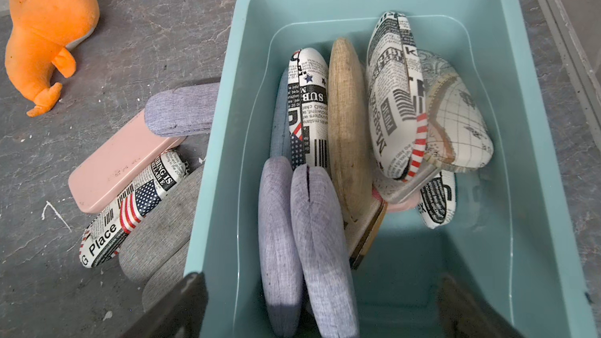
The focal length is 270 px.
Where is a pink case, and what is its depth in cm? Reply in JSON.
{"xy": [112, 166], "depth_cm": 36.8}
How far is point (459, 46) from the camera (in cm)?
26.4
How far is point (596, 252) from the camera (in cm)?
29.1
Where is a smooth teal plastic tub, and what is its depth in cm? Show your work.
Pixel: (505, 246)
Endpoints: (205, 162), (556, 161)
Size in the image = sqrt((556 - 205)^2 + (162 - 161)^2) = 351 px
Physical size ≈ 22.8 cm
Depth = focal length * physical size / size in the image = 270 * 22.8 / 351 = 17.5 cm
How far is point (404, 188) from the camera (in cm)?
23.9
